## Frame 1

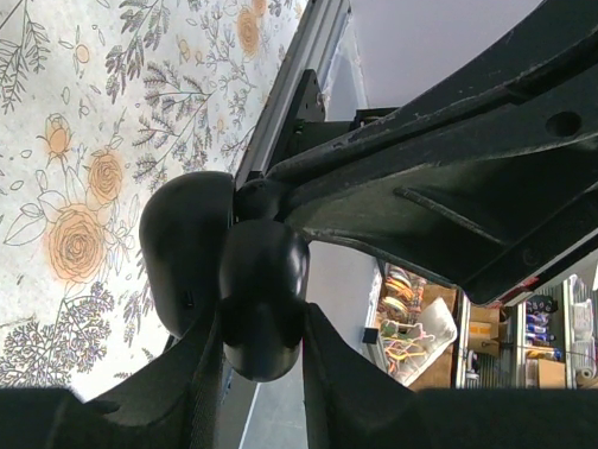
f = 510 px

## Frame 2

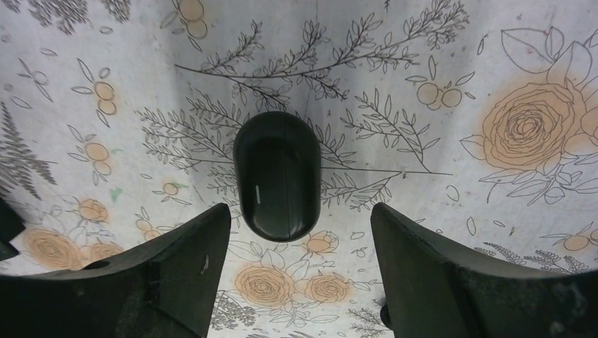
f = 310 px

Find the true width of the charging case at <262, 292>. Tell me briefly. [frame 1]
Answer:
22 millimetres wide.
